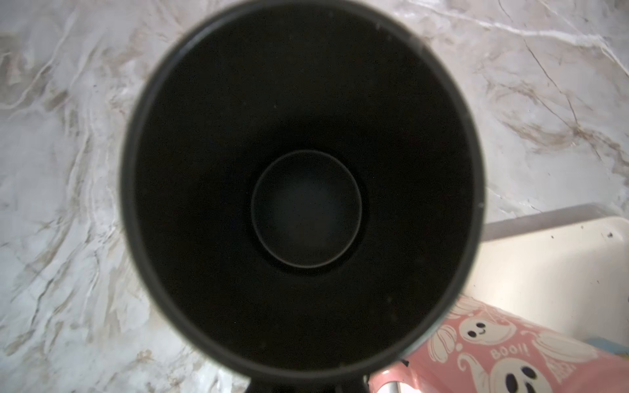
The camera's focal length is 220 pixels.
The z-distance from the camera to the spot at (492, 104) is 23 centimetres.
The spot at (491, 219) is at a depth of 22 centimetres.
From the viewpoint of this photo, the spot at (534, 318) is 22 centimetres away.
From the lens, the spot at (192, 372) is about 19 centimetres away.
The z-distance from the camera to the spot at (568, 162) is 23 centimetres.
A straight line from the spot at (492, 104) to the spot at (192, 372) would be 37 centimetres long.
